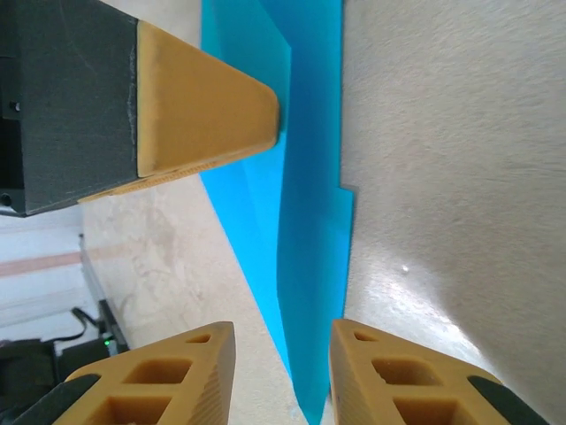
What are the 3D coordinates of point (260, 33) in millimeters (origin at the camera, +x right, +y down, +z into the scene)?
(-7, -62, 122)

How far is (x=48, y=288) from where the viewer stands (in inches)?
27.23

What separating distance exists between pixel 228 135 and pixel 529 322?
8.7cm

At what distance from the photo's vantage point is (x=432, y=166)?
95mm

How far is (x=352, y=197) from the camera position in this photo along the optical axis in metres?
0.117

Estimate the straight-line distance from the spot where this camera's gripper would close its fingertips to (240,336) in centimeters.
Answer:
11.0

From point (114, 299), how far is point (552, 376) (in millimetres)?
508

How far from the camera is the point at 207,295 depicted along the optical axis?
0.224 m

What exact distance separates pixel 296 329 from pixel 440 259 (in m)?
0.064

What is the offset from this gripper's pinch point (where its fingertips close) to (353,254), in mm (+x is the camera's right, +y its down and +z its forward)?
(25, -19, 28)

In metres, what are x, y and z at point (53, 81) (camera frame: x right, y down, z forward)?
(-0.054, -0.031, 0.082)

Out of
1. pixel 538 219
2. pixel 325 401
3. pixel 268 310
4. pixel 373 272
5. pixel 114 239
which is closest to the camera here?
pixel 538 219

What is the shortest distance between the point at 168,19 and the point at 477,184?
0.711 feet

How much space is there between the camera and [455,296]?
94 millimetres

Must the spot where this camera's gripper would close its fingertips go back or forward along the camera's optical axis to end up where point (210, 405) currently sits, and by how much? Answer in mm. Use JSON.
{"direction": "back", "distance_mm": 26}

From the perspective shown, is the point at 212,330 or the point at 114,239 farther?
the point at 114,239

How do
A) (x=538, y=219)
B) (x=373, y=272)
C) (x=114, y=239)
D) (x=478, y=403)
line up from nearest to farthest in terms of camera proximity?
(x=478, y=403) → (x=538, y=219) → (x=373, y=272) → (x=114, y=239)

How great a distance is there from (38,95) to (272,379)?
15.3 cm

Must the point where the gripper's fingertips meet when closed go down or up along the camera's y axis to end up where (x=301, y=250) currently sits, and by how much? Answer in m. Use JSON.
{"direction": "up", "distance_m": 0.019}

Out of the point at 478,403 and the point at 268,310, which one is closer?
the point at 478,403

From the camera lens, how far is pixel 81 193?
0.286 feet

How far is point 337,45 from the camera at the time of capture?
0.373ft

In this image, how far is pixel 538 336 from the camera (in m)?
0.079

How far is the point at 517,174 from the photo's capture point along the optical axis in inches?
3.11

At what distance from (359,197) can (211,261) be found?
4.88 inches

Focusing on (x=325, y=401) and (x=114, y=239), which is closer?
(x=325, y=401)

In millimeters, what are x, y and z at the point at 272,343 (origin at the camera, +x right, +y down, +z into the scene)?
(-4, 65, 170)
